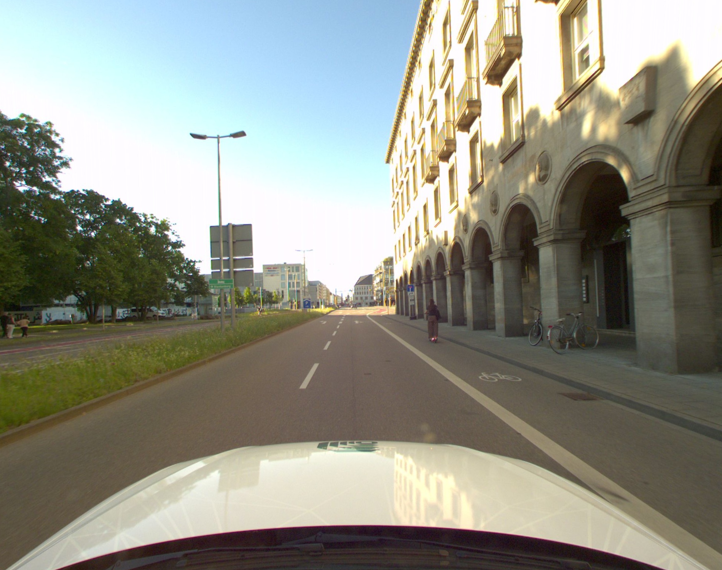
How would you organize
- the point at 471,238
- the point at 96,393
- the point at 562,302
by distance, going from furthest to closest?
the point at 471,238, the point at 562,302, the point at 96,393

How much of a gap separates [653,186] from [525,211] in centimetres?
634

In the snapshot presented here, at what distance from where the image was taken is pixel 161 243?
46.5 m

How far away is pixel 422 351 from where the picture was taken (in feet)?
38.6

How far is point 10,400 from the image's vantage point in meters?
4.59

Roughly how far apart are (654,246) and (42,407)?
1030 cm

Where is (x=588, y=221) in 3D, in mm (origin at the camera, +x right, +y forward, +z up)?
(8641, 14712, 2363)

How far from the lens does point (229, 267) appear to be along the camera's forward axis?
1678cm

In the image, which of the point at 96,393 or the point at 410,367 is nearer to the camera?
the point at 96,393

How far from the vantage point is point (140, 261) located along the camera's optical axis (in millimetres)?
41736

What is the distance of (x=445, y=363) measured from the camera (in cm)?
948

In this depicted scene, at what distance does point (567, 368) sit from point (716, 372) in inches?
87.8

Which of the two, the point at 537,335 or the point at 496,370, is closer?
the point at 496,370

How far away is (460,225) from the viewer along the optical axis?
19274 millimetres

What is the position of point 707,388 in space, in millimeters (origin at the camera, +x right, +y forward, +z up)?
(5179, 5762, -1540)

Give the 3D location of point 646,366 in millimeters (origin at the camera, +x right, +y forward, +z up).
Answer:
(5571, 7477, -1591)

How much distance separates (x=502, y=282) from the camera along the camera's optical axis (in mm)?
14281

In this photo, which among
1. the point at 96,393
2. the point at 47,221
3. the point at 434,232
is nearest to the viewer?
the point at 96,393

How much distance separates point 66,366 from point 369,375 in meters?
6.71

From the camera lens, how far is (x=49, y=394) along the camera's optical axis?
206 inches

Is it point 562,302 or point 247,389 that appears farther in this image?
point 562,302

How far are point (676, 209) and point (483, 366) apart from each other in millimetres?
4655

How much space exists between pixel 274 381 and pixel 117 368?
328 cm
